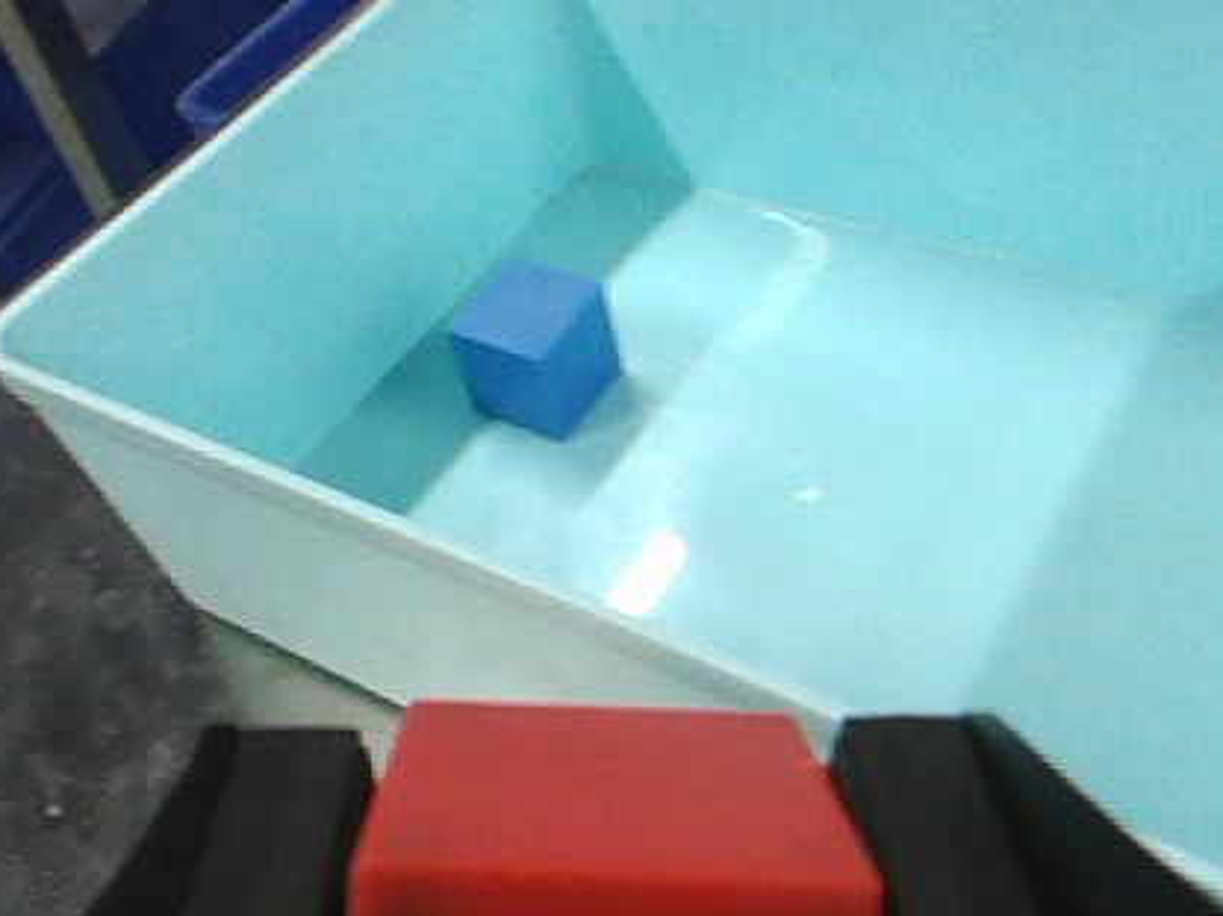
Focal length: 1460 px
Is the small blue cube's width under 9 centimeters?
yes

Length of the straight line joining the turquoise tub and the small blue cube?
14.5 centimeters

